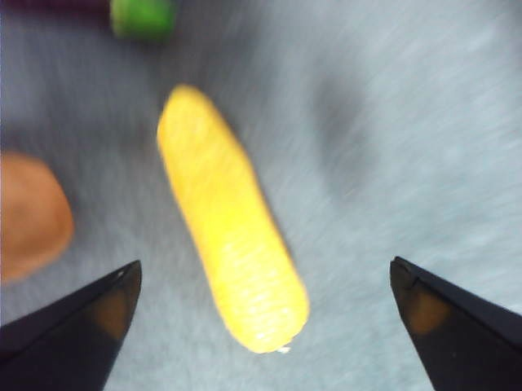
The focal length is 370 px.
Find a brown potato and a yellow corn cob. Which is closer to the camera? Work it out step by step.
Brown potato: pixel (28, 213), depth ~ 14.7 cm
Yellow corn cob: pixel (232, 220), depth ~ 17.1 cm
Compare the depths: 14.7 < 17.1
Closer: brown potato
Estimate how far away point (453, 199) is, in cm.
23.2
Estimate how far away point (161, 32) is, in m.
0.19
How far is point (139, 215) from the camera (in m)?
0.20
